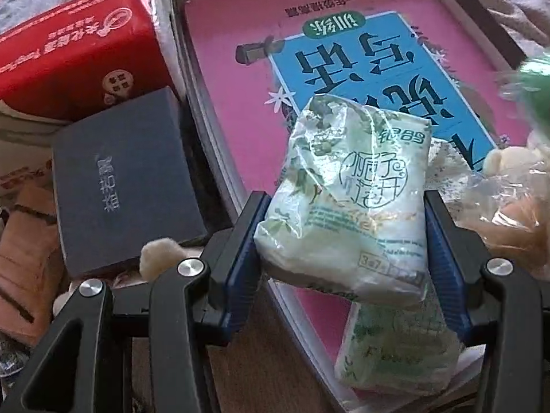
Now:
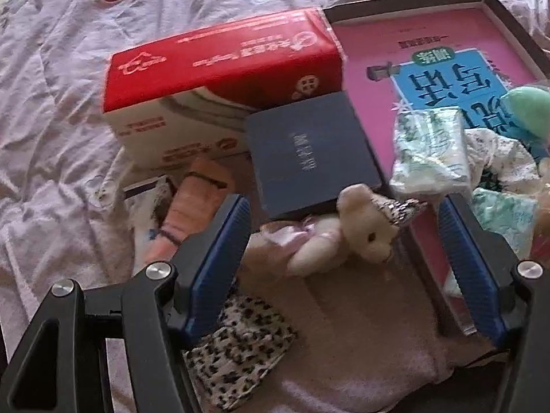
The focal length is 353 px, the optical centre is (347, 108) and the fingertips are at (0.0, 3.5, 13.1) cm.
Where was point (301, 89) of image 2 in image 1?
[112, 90]
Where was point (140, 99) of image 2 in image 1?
out of view
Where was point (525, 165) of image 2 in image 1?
[457, 177]
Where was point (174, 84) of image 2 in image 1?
out of view
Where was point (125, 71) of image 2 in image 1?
out of view
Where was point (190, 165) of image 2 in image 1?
[18, 196]
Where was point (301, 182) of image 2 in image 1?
[104, 229]
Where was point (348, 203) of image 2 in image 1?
[151, 267]
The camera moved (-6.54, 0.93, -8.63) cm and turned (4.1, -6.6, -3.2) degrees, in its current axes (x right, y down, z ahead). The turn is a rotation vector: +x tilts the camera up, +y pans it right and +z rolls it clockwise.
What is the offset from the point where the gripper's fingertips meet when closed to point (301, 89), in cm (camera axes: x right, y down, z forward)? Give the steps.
Match in image 1: (112, 90)
Lens distortion: too large to triangulate
Estimated depth: about 24.5 cm
Right of the camera = (x - centre x) * depth / focal length = (301 - 347) * 24.5 / 353 = -3.2 cm
Down from the camera = (y - centre y) * depth / focal length = (89 - 108) * 24.5 / 353 = -1.3 cm
From the fingertips = (right, down, depth) - fingertips = (-3.2, -1.3, 24.5) - (0.0, 3.5, 13.1) = (-3.2, -4.8, 11.4) cm
Would the fingertips close on that exact spot? no
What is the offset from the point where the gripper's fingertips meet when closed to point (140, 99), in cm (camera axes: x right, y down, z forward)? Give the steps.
Match in image 1: out of view, so can't triangulate
Estimated depth: about 20.8 cm
Right of the camera: about -13.9 cm
Down from the camera: about -0.6 cm
From the fingertips = (right, down, depth) - fingertips = (-13.9, -0.6, 20.8) - (0.0, 3.5, 13.1) = (-13.9, -4.1, 7.7) cm
Would the fingertips close on that exact spot? no
